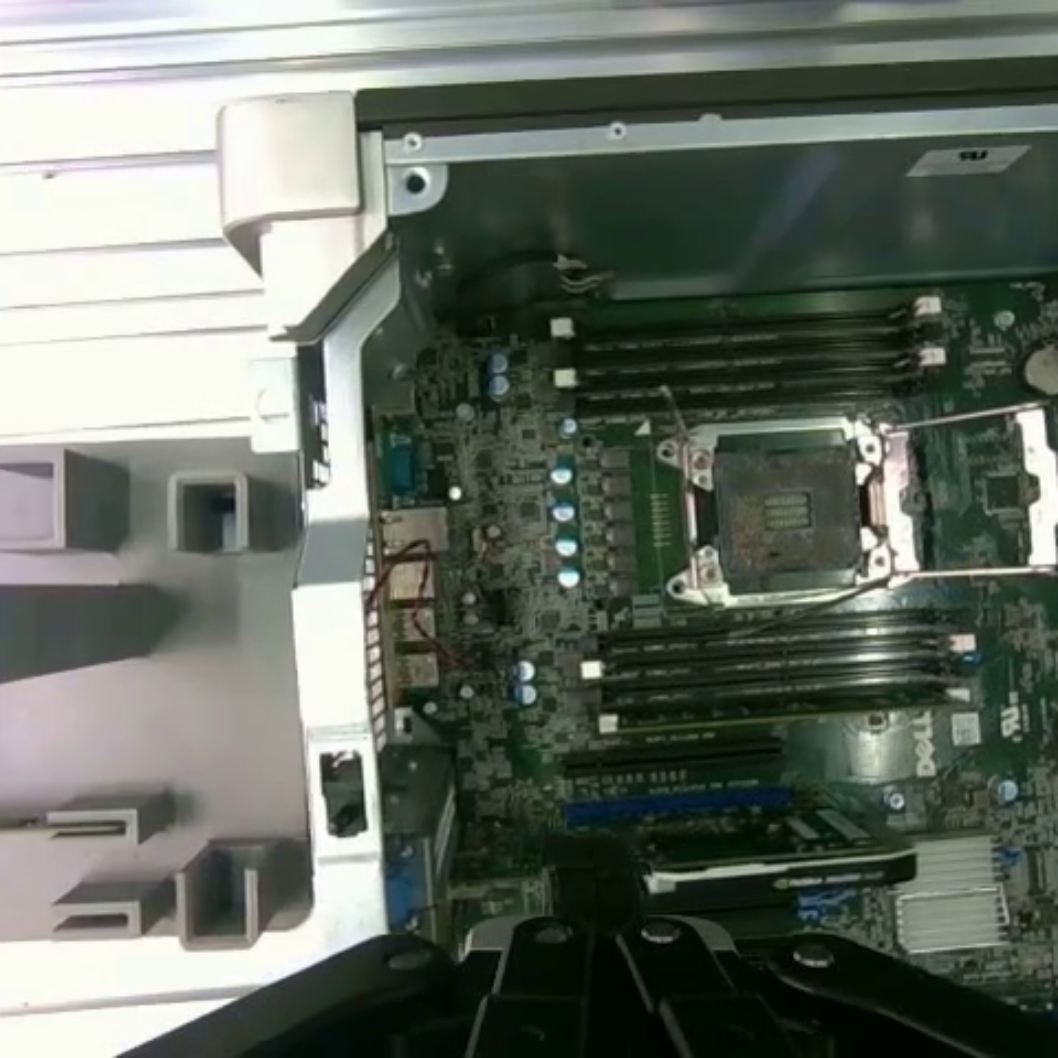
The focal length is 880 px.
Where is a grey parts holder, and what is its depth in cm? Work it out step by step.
Location: (62, 501)
Opposite edges: (57, 450), (57, 552)
Apparent size = 552 − 450 = 102 px
Physical size ≈ 3.9 cm
Depth = focal length × physical size ÷ apparent size = 880 × 3.9 ÷ 102 = 33.6 cm
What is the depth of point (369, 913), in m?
0.20
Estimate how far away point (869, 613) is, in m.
0.36
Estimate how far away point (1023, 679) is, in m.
0.36
